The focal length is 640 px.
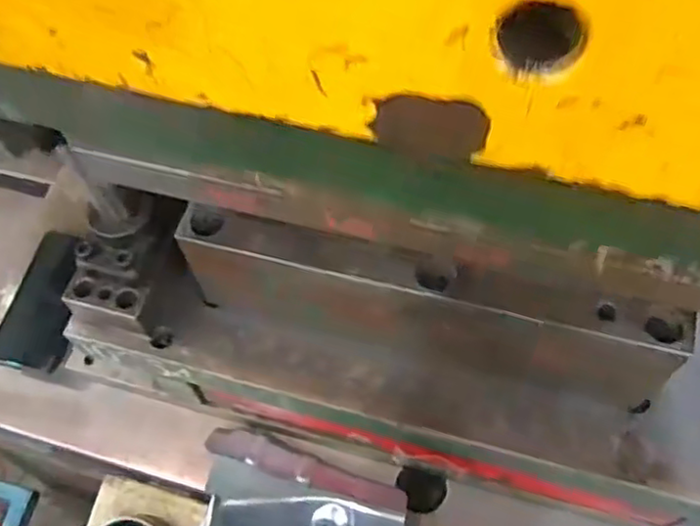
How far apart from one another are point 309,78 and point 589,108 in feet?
0.280

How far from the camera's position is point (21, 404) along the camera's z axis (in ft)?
2.319

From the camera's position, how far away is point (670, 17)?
16.2 centimetres

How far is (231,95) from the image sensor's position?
0.764ft

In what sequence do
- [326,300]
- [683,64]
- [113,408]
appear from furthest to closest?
[113,408] → [326,300] → [683,64]

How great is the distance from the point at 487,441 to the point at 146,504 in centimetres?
35.7

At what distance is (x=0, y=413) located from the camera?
0.708 metres

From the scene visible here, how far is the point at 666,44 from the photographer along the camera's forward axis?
169 millimetres

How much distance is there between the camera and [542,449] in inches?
20.40

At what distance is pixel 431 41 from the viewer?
188 millimetres

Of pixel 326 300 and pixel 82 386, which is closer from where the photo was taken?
pixel 326 300

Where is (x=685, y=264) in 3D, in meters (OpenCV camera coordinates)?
(0.145, 0.003, 0.282)

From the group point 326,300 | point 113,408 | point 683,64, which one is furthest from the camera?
point 113,408

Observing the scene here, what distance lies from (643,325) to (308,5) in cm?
35.1

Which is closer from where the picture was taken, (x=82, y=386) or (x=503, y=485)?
(x=503, y=485)

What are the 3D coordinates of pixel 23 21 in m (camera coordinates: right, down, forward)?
(-0.113, -0.081, 0.233)

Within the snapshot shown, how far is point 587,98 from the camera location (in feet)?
0.615

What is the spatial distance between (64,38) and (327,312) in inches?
14.05

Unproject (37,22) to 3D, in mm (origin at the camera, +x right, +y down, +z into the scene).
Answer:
(-107, -80, 230)

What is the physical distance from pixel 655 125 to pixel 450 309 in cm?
34.6

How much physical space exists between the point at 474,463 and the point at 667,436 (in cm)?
15.6

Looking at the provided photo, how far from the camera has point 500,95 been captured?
0.196 meters
